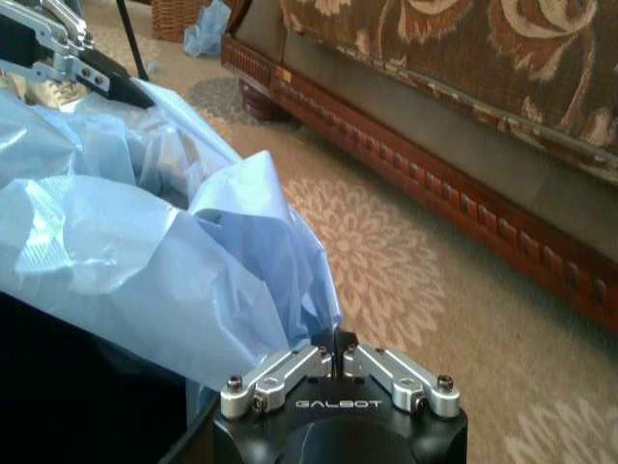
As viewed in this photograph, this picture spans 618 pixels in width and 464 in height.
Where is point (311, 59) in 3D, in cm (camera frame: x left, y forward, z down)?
(0.1, 81.2, -34.6)

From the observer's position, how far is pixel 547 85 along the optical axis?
44.8 cm

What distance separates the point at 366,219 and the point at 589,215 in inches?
16.29

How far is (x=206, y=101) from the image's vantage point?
1.050 metres

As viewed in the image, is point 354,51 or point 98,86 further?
point 354,51

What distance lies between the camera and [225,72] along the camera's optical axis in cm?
125.6

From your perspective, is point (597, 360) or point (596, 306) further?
point (597, 360)

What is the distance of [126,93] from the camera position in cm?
28.5

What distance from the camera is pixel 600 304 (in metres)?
0.534

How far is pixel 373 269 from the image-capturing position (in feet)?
2.156

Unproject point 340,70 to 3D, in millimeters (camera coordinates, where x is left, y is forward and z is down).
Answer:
(-69, 762, -305)

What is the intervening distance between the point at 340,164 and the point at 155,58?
0.821 m

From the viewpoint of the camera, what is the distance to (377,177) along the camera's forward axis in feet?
3.005

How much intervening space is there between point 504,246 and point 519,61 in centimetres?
26.4

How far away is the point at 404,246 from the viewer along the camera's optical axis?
730mm

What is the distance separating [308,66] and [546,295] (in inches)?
27.54

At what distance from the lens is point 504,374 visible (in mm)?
542

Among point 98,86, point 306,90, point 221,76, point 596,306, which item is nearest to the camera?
point 98,86

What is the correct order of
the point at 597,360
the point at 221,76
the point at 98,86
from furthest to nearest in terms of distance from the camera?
the point at 221,76
the point at 597,360
the point at 98,86

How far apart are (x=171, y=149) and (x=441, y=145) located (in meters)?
0.562

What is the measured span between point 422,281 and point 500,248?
0.156m

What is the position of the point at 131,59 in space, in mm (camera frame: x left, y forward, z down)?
(659, 1142, -489)

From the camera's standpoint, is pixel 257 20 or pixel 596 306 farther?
pixel 257 20
